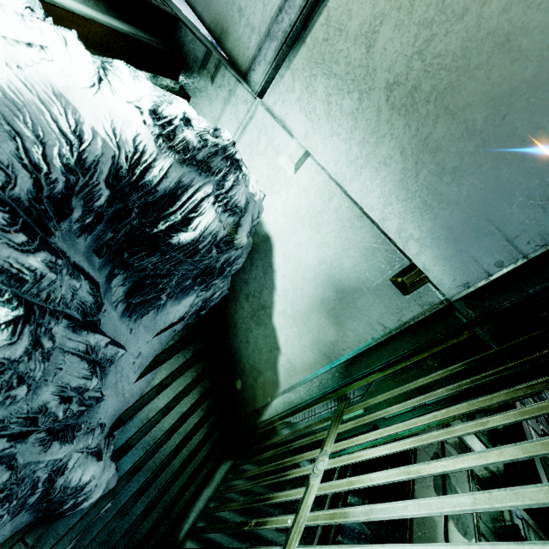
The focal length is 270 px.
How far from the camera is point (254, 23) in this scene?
5.40 feet

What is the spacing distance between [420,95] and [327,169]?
0.55m

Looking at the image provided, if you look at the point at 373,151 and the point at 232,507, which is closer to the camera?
the point at 373,151

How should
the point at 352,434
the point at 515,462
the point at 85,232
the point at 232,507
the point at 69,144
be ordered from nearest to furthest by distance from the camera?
the point at 69,144, the point at 85,232, the point at 232,507, the point at 352,434, the point at 515,462

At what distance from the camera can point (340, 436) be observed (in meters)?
2.43

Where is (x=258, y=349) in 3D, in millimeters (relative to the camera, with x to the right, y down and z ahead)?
(-139, 656, 2398)

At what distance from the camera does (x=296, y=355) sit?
221 centimetres

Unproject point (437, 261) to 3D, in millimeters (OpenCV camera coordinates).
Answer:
(891, -73, 1505)

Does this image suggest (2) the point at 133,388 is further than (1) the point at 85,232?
Yes

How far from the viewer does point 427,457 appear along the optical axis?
470 cm

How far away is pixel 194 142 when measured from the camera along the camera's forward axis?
0.90 m

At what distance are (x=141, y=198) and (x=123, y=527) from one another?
2.26 m

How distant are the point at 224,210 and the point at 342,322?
3.93 ft

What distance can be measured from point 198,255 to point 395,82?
1250mm

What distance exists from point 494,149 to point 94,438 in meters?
2.39

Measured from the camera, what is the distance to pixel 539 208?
4.06 feet

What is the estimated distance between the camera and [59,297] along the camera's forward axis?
79 cm

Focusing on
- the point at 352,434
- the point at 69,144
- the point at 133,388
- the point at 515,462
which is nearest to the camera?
the point at 69,144

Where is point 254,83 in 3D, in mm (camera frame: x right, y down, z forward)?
(-123, -1165, 1676)

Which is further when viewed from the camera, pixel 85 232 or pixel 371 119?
pixel 371 119

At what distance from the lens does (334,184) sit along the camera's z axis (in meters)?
1.62

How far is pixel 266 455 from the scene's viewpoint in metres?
2.38

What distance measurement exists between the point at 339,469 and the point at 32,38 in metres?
4.44
